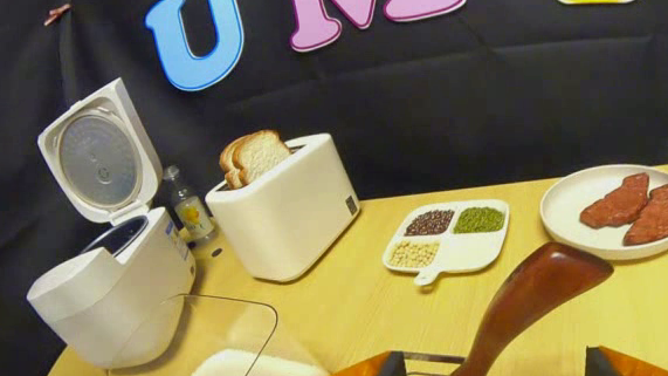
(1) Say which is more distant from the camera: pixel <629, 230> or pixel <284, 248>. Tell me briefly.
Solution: That would be pixel <284, 248>.
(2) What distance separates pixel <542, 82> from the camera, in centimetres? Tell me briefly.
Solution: Around 54.1 cm.
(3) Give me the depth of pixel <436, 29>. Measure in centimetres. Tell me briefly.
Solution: Looks like 58.0 cm.
